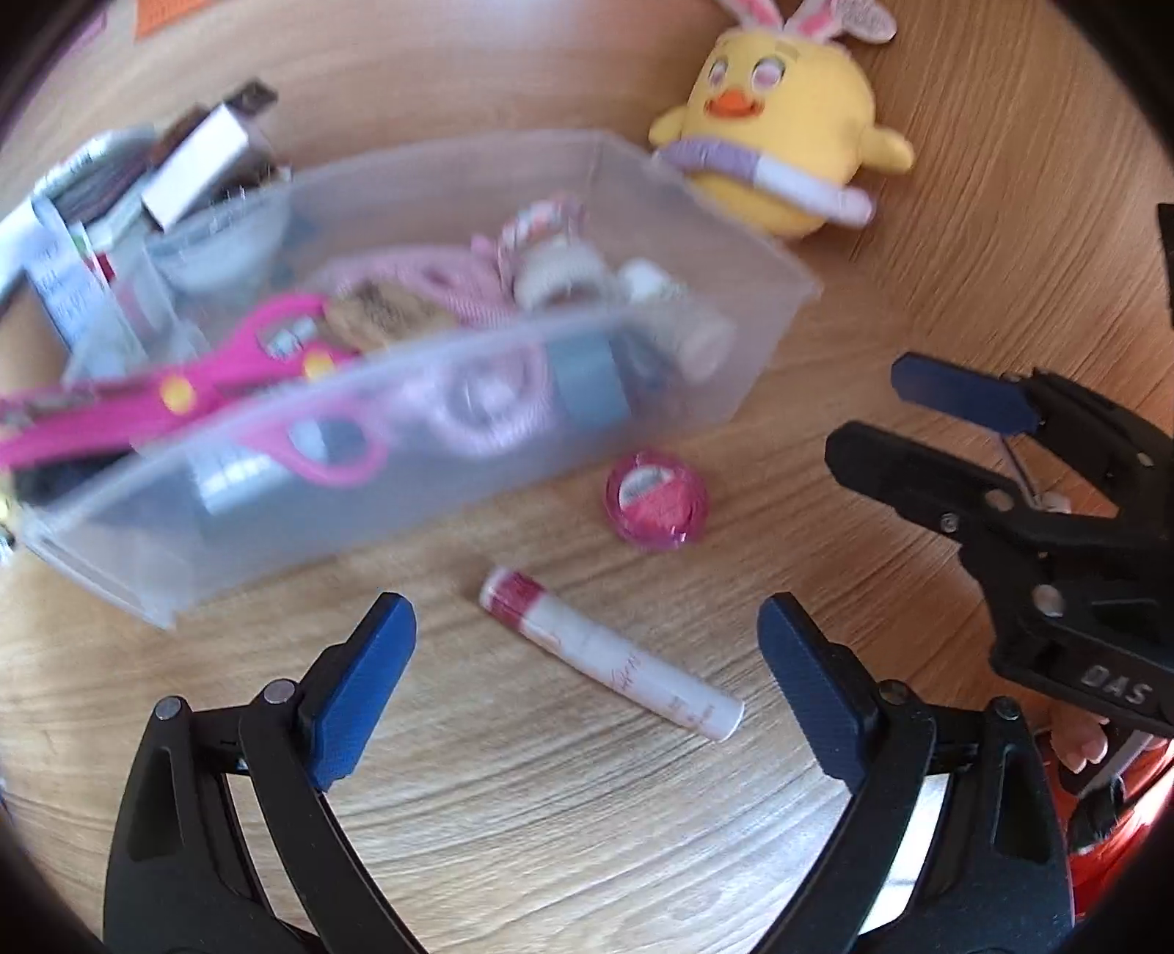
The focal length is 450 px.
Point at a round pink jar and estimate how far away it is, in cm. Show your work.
Position in the image: (655, 500)
Endpoints: (605, 488), (707, 513)
Apparent size = √((707 - 605)² + (513 - 488)²) = 105 px
True size ≈ 3.6 cm
Depth = focal length × true size / apparent size = 450 × 3.6 / 105 = 15.4 cm
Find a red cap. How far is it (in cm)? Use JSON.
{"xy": [610, 654], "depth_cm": 11.7}
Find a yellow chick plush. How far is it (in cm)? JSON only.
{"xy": [778, 140], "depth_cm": 20.6}
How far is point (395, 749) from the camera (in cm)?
10.6
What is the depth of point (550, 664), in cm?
12.8
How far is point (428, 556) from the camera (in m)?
0.141
